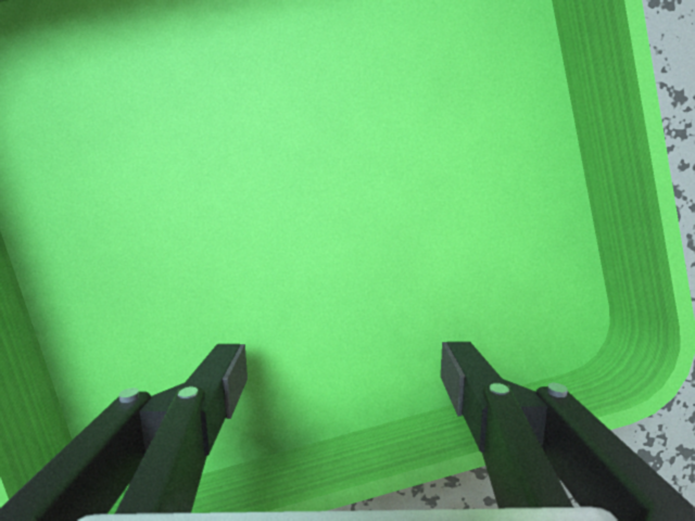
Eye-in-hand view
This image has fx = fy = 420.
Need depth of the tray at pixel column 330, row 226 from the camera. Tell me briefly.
Roughly 153 millimeters.

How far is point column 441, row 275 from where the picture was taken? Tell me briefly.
About 158 millimeters from the camera.

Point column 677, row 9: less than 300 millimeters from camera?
Yes.

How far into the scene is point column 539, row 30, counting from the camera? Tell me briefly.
Estimated at 152 millimeters.

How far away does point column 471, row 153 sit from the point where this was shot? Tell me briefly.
Roughly 154 millimeters.

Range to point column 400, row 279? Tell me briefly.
Its depth is about 157 millimeters.

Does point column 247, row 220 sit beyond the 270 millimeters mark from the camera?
No.

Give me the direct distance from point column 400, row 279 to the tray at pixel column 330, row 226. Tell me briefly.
My estimate is 32 millimeters.

